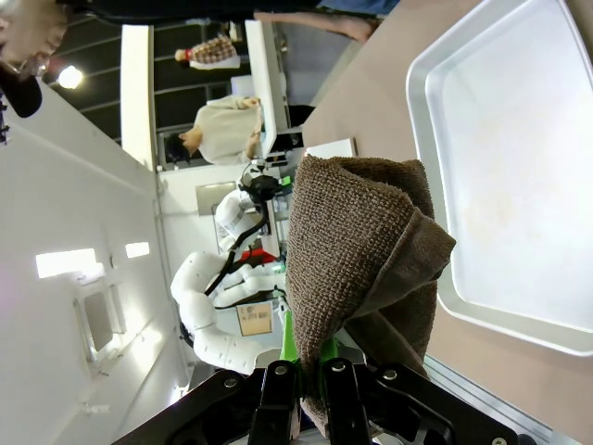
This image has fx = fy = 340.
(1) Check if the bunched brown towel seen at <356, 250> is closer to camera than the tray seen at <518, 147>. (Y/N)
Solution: Y
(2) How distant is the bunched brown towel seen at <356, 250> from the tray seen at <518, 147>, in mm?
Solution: It's about 300 mm.
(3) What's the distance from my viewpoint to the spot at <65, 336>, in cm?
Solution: The spot at <65, 336> sits about 203.7 cm away.
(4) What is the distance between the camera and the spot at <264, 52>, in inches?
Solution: Its depth is about 75.3 in.
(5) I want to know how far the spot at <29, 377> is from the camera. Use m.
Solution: 1.449 m or so.
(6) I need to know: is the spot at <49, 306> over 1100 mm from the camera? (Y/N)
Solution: Y
